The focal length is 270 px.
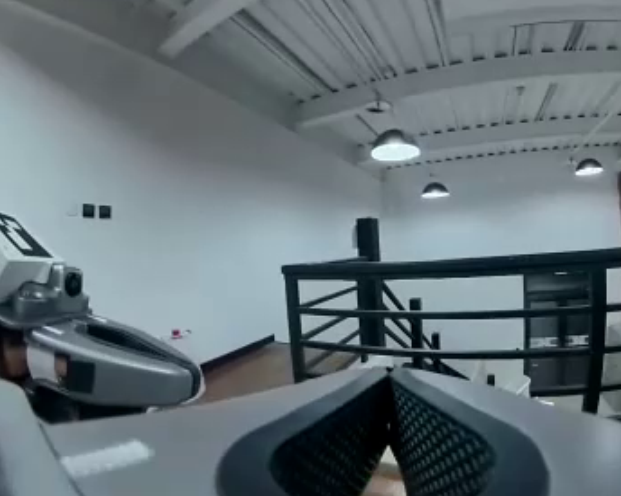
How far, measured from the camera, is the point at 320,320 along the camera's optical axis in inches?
155.82

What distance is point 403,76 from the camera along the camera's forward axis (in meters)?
2.643

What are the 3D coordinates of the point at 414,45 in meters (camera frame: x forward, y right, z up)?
(2.165, 0.905, 2.020)

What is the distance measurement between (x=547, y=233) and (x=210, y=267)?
6.269 m

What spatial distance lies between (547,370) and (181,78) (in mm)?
8478

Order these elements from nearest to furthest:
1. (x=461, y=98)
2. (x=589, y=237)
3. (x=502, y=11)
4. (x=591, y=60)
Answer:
(x=502, y=11)
(x=591, y=60)
(x=461, y=98)
(x=589, y=237)

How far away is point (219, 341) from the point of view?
8.779 feet

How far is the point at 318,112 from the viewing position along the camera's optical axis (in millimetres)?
3305

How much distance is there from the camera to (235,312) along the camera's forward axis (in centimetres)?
285.5

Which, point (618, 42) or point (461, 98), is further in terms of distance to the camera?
point (461, 98)

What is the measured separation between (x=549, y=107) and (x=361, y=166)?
3581mm

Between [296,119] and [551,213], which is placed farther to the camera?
[551,213]

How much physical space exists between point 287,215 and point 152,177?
67.03 inches

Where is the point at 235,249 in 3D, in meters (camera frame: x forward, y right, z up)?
(2.898, -0.770, -0.021)

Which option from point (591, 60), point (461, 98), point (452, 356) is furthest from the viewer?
point (461, 98)

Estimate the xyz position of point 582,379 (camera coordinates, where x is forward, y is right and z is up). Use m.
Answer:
(4.115, 6.231, -3.440)

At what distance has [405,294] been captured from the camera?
6.246 meters

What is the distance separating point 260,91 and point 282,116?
1.448 feet

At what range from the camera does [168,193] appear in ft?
7.560

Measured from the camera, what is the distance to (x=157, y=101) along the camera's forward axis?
6.941 feet

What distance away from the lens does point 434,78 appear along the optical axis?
2.439 metres

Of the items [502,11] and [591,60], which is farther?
[591,60]

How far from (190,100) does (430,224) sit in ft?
17.571
